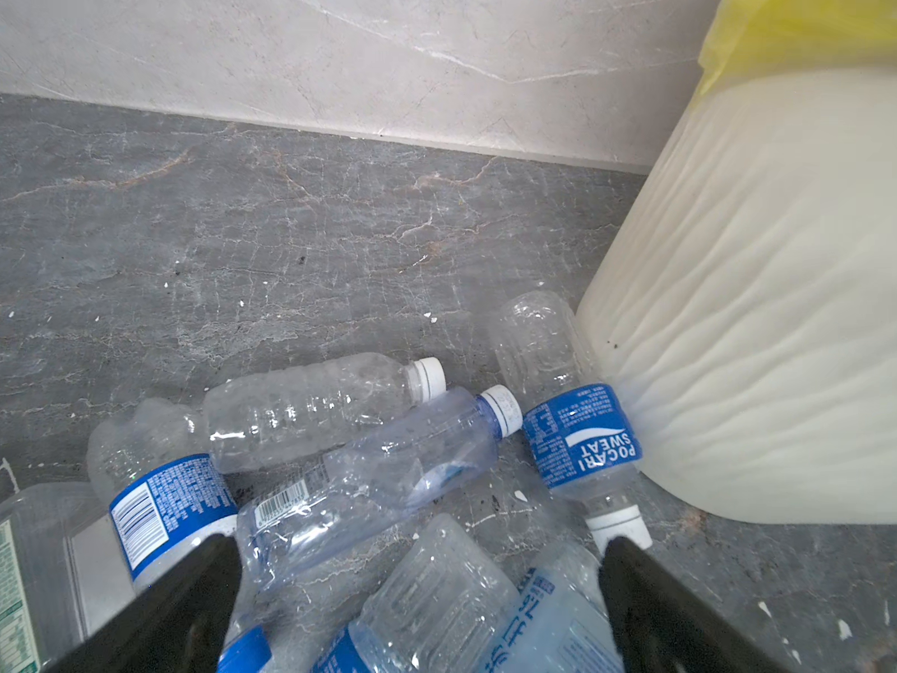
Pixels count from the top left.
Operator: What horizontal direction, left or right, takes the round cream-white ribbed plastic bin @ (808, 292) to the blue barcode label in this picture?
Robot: left
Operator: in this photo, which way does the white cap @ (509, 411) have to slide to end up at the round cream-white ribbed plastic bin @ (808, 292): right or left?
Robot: right
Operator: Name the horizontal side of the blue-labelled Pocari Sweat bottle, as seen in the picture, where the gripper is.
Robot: left
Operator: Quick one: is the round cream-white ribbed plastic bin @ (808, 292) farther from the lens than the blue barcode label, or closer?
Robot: closer
